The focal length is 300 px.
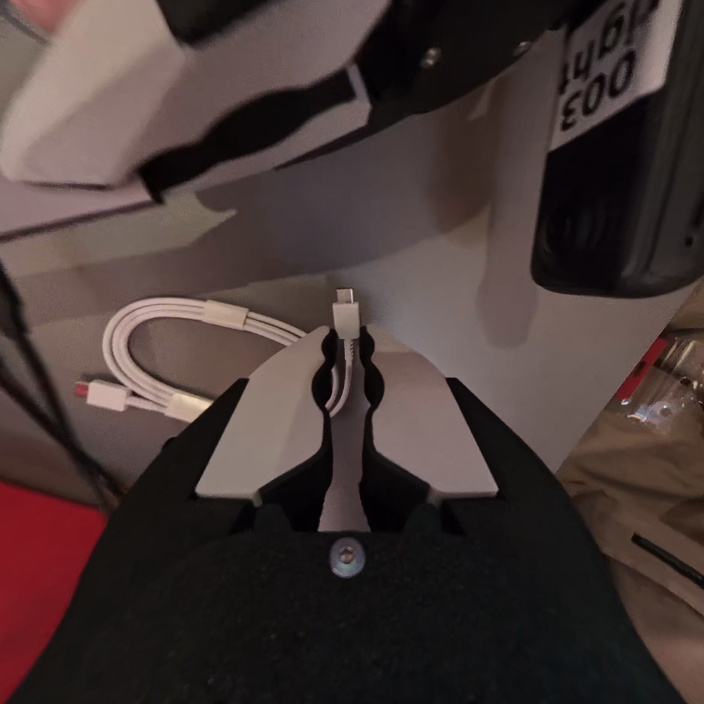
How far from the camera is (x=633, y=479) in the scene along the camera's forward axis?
0.234 metres

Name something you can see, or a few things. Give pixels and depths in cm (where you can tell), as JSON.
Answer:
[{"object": "red bin", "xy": [41, 564], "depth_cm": 12.8}, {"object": "grey table", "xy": [430, 301], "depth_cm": 16.2}, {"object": "white cable", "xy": [180, 308]}, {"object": "black cable", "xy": [41, 384]}]

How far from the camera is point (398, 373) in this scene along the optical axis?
0.316 feet

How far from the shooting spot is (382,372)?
9.7 cm

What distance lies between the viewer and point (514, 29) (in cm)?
8.4

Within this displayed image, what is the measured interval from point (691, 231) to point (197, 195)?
0.174 meters

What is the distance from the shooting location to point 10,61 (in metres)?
0.121

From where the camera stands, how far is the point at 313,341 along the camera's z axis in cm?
11.3

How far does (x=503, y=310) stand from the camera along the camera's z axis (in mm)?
167

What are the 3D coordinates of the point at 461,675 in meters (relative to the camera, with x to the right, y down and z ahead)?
(0.014, 0.042, 0.038)

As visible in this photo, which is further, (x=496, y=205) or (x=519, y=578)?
(x=496, y=205)

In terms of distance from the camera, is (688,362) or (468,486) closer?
(468,486)

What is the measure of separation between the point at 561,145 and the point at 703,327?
0.802ft

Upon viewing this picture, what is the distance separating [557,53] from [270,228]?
6.32 inches

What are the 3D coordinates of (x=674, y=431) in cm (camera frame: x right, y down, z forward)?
(24.3, 6.0, 22.2)

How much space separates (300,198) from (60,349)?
0.462ft

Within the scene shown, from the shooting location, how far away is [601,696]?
0.036m

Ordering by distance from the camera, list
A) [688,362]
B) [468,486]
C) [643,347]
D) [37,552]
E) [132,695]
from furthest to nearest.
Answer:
[688,362] > [643,347] > [37,552] > [468,486] > [132,695]
